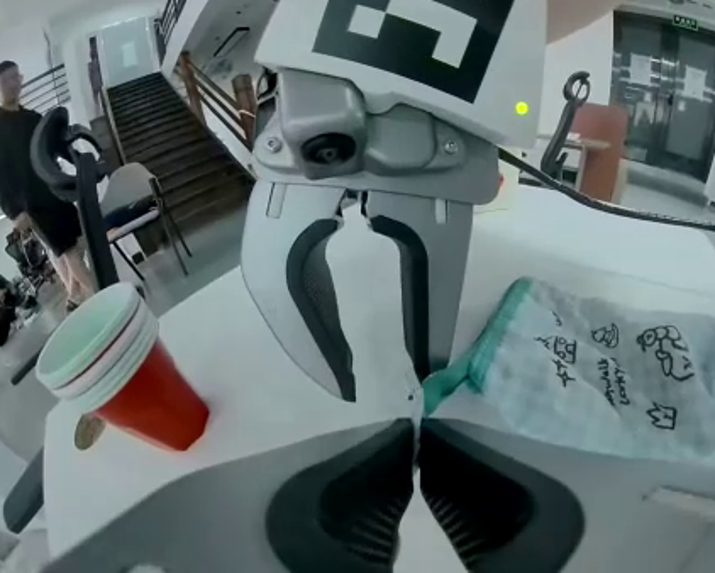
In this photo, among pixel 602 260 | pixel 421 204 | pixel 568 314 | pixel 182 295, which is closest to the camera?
pixel 421 204

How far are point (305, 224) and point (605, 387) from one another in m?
0.181

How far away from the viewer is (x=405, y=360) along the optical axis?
174mm

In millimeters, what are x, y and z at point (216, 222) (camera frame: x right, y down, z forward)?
(-1440, -635, 2471)

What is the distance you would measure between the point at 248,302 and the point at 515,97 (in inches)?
11.33

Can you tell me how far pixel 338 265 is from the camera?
304 millimetres

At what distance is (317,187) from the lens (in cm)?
11.5

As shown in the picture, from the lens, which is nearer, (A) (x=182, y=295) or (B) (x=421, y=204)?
(B) (x=421, y=204)

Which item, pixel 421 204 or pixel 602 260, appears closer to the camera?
pixel 421 204

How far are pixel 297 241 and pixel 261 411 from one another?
4.82 inches

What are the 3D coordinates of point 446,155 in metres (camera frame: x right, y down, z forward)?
(0.038, -0.060, 0.103)

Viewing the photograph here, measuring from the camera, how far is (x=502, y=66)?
7.0 cm

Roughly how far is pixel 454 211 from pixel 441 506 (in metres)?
0.120

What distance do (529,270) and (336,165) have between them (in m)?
0.220

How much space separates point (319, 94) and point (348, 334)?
0.167 m

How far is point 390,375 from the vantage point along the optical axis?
16.7 cm

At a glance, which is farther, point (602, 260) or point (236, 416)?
point (602, 260)

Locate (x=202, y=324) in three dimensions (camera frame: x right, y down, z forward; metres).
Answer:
(-0.169, 0.040, 0.264)

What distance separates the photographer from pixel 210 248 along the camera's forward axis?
1897mm

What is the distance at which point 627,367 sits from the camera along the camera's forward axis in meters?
0.092

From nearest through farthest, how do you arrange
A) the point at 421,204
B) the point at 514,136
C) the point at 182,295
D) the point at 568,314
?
the point at 514,136 → the point at 421,204 → the point at 568,314 → the point at 182,295

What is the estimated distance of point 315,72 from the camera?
7.9cm

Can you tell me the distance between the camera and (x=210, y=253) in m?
1.819
